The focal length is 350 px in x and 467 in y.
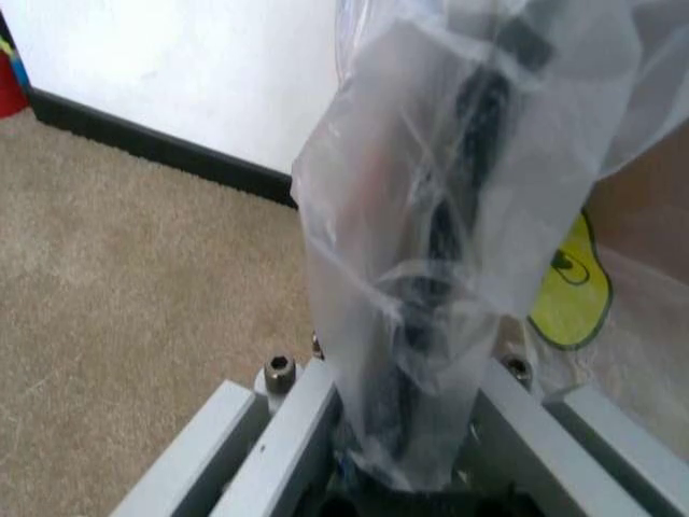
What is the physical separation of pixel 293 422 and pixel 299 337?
440 millimetres

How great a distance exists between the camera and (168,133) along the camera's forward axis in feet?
1.839

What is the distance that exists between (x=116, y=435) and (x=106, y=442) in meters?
0.011

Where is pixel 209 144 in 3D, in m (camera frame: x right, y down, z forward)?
(-0.216, -0.143, 0.563)

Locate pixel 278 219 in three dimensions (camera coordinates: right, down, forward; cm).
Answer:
(-10.9, -5.4, 58.7)

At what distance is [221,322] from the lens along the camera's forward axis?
0.484 meters

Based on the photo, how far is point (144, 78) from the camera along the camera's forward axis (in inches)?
20.16

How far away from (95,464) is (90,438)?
2.2 centimetres

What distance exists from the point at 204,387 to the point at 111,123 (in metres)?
0.371

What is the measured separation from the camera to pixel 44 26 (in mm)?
492

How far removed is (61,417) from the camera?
385mm

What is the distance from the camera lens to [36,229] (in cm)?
48.0

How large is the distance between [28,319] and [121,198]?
0.573ft

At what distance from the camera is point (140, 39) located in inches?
18.83

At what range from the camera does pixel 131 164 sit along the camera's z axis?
0.573 meters

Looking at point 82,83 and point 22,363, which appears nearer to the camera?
point 22,363

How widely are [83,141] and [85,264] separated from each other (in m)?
0.200

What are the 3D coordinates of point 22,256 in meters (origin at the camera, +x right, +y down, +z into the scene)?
(-0.424, -0.006, 0.458)

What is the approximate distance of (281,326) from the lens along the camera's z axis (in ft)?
1.655
